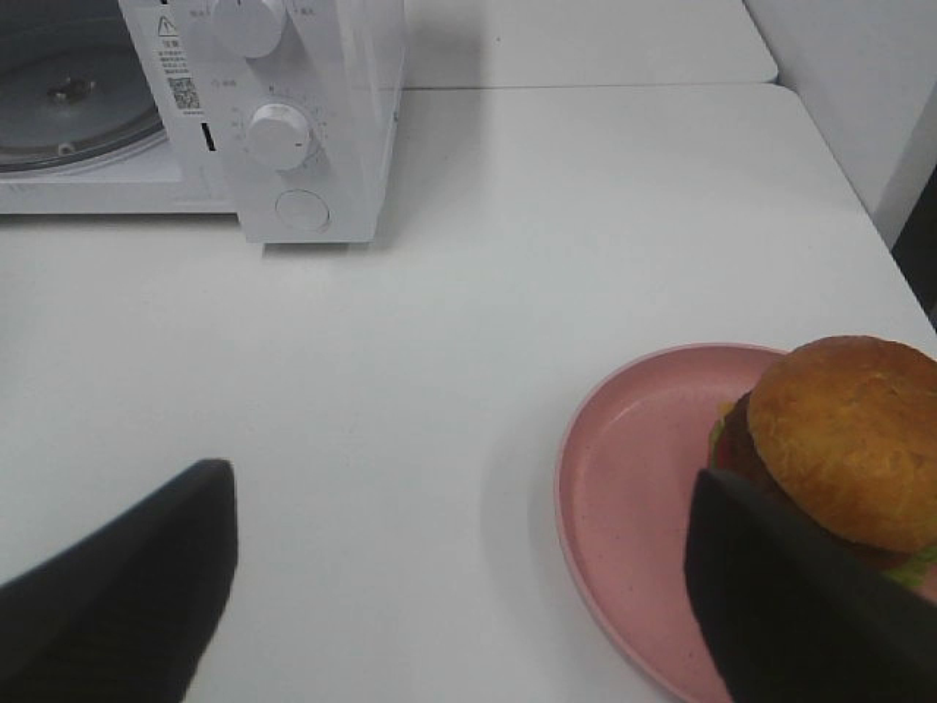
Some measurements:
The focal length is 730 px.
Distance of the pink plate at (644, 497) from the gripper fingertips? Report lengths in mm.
267 millimetres

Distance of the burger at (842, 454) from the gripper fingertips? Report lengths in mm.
215 millimetres

